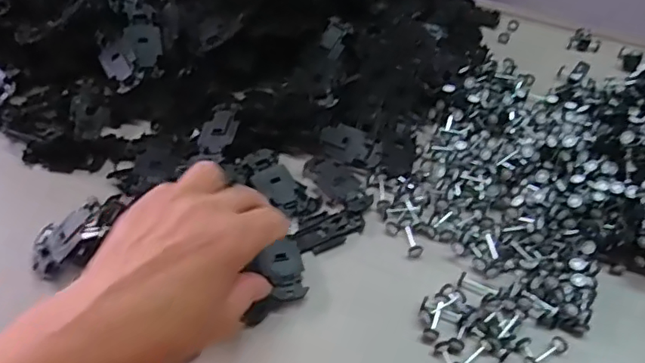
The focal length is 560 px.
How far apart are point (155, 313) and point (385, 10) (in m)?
0.364

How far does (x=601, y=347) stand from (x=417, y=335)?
12.1 centimetres

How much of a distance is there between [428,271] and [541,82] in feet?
0.799

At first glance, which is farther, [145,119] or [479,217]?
[145,119]

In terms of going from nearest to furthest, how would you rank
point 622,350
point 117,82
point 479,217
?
point 622,350
point 479,217
point 117,82

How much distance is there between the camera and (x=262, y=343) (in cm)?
36.1

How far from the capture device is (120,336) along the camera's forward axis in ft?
0.819

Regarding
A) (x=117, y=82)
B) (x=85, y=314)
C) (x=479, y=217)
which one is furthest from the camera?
(x=117, y=82)

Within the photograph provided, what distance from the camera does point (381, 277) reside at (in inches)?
15.45

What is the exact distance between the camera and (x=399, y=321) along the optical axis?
1.213 ft

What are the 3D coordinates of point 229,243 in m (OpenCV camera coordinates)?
(-0.046, 0.031, 0.279)

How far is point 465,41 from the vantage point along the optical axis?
54.2 centimetres

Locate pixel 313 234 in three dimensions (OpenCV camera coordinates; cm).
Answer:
(-0.6, 3.9, 41.2)

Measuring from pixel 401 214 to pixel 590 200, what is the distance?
0.139 metres

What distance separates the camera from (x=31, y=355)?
0.779 ft

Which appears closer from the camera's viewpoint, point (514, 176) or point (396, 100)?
point (514, 176)

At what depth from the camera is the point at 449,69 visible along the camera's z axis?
19.69 inches

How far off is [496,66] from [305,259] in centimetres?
27.9

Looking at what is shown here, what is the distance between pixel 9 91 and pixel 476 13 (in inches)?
17.56

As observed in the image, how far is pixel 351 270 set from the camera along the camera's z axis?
15.51 inches

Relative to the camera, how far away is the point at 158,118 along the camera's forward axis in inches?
19.29

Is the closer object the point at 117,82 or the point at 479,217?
the point at 479,217

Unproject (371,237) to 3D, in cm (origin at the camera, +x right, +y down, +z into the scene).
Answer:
(3.7, 4.2, 41.3)
